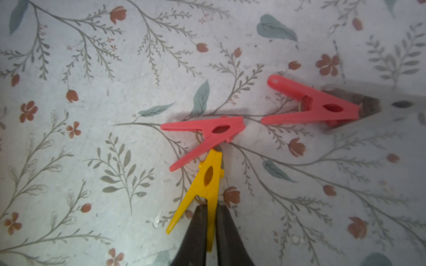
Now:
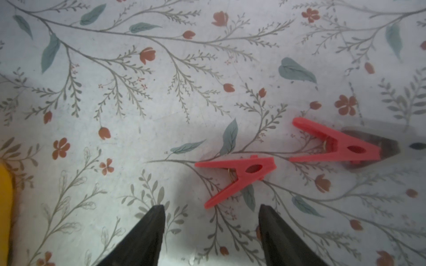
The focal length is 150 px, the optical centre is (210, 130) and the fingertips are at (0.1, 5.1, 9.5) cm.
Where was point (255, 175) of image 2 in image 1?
[222, 136]
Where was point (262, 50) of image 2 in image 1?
[240, 7]
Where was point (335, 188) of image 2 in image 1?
[310, 152]
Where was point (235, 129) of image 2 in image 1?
[207, 91]
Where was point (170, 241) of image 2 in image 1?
[135, 204]
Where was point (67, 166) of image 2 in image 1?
[34, 129]
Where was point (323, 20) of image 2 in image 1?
out of view
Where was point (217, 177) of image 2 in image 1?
[186, 140]
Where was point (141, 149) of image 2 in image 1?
[109, 112]
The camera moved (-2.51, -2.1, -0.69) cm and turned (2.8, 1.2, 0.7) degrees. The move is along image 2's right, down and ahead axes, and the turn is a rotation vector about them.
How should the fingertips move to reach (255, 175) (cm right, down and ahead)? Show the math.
Match in image 1: (222, 136)
Lens distortion: small
With the camera's turn undone = (222, 136) rotated by (-2.8, -1.2, -0.7) degrees = (219, 143)
Disparity in x = 219 - 255 = -36 px
Pixels from centre = 219 - 210 = 9 px
Depth = (focal length * move right - pixels from centre * move ahead) / disparity = (150 * (-2.51) - 9 * (-0.69)) / (-36) = (-376.5 - (-6.21)) / (-36) = -370.29 / (-36) = 10.3 cm
Right of the camera ≈ 3.1 cm
Down from the camera ≈ 2.9 cm
Offset = (right, down, depth) - fingertips = (3.1, 2.9, 10.3) - (0.1, 5.1, 9.5) = (3.0, -2.2, 0.8) cm
Is that point where the fingertips would close? no
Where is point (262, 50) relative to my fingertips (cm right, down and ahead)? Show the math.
Match in image 1: (240, 7)
Lens distortion: small
With the camera's turn undone = (240, 7) rotated by (-2.8, -1.2, -0.7) degrees = (234, 19)
Disparity in y = 19 - 50 = -31 px
Pixels from centre = 19 - 130 = -111 px
Depth = (focal length * move down - pixels from centre * move ahead) / disparity = (150 * (-2.1) - (-111) * (-0.69)) / (-31) = (-315 - 76.59) / (-31) = -391.59 / (-31) = 12.6 cm
Right of the camera ≈ 4.4 cm
Down from the camera ≈ -6.3 cm
Offset = (right, down, depth) - fingertips = (4.4, -6.3, 12.6) - (0.1, 5.1, 9.5) = (4.3, -11.4, 3.1) cm
Is that point where the fingertips would close? no
